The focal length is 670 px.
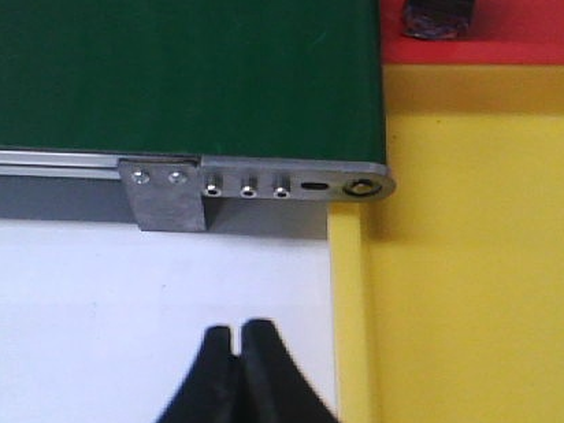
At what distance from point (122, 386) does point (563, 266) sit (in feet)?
0.712

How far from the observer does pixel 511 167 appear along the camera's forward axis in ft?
1.170

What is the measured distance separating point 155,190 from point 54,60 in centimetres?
7.4

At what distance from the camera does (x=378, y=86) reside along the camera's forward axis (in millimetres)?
298

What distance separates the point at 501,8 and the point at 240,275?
22.5cm

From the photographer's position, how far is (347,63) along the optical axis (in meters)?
0.300

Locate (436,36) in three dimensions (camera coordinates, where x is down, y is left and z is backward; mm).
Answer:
(-98, -86, -380)

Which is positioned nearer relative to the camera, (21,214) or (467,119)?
(21,214)

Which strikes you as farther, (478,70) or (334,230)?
(478,70)

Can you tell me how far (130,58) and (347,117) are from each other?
0.100 metres

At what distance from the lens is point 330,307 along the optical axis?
1.077 ft

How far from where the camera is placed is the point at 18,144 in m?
0.277

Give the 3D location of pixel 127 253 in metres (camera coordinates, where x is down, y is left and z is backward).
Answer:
(0.022, 0.078, -0.337)

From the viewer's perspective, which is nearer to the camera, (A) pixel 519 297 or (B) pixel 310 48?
(B) pixel 310 48

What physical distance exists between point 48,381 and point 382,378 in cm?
15.3

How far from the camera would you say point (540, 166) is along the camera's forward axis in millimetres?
358

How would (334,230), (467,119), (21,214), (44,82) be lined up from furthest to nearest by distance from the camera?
(467,119) > (21,214) > (334,230) > (44,82)

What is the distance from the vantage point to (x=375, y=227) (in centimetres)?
34.1

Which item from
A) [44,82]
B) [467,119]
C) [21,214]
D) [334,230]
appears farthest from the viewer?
[467,119]

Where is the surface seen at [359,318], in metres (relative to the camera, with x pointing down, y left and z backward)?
(0.047, -0.034, -0.297)

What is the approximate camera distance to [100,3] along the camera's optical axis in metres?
0.309

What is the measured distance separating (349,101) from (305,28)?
0.146ft

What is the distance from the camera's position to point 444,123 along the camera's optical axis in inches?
14.45
